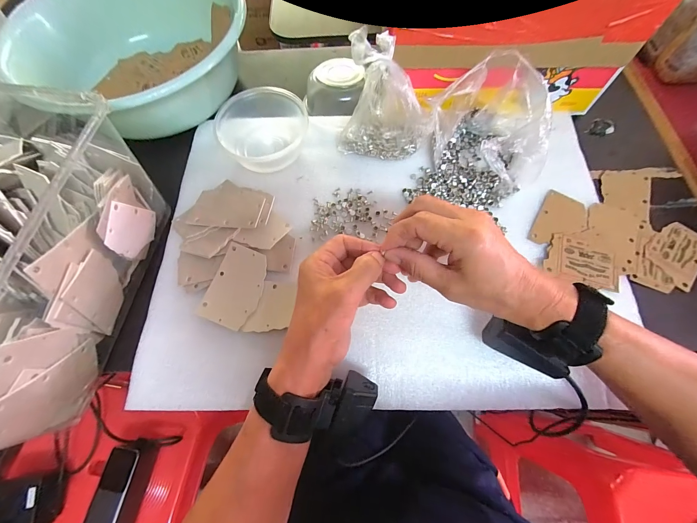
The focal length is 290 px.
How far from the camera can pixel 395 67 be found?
311mm

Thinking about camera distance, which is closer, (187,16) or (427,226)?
(427,226)

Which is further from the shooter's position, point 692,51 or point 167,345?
point 692,51

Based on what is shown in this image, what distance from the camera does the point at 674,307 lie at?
15.60 inches

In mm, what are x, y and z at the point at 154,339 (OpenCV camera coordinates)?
(-199, 80, 303)

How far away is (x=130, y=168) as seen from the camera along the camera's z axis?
325mm

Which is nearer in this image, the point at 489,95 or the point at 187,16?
the point at 489,95

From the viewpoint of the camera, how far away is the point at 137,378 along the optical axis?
0.293m

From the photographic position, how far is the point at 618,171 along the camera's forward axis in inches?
14.93

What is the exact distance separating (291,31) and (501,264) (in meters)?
0.627

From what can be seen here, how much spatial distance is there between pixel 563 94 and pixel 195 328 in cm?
53.7

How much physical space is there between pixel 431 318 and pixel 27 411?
353 mm

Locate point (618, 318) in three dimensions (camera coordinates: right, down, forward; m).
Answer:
(0.198, 0.042, 0.215)

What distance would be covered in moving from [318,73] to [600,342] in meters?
0.424

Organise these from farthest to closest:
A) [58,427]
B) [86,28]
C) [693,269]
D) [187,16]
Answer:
[187,16], [86,28], [693,269], [58,427]

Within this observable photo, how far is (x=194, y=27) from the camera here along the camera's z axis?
560mm

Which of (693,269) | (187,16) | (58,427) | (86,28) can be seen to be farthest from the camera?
(187,16)

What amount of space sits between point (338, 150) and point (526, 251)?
258mm

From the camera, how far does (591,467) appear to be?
0.531 metres

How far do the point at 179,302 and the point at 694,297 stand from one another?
0.625 meters

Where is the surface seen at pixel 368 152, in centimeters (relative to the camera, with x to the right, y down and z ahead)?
(2.6, -14.1, 38.2)

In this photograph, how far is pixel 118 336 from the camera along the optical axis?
0.318 meters

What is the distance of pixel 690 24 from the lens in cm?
45.0
